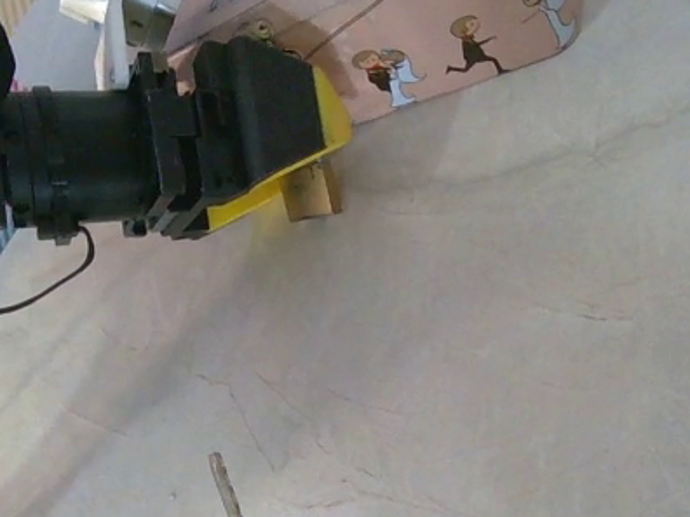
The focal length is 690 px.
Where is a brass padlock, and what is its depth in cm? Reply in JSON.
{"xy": [311, 194], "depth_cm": 33.6}
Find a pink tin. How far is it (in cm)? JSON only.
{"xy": [445, 9], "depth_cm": 28.4}
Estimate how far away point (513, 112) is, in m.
0.296
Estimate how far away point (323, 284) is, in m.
0.327
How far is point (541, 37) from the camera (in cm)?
28.7
